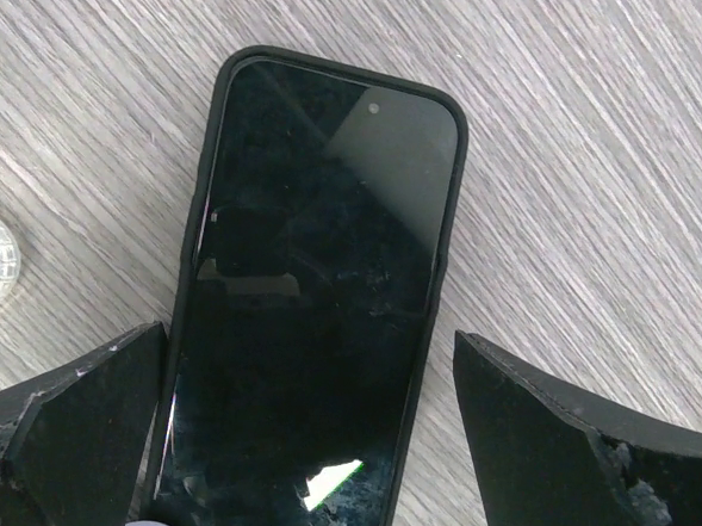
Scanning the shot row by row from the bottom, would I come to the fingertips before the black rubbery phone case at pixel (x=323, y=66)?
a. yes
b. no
a. yes
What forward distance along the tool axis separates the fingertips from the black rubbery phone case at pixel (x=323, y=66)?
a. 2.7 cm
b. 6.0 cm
b. 6.0 cm
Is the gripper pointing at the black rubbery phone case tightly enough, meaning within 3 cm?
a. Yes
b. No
b. No
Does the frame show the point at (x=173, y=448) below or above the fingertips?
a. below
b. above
a. below
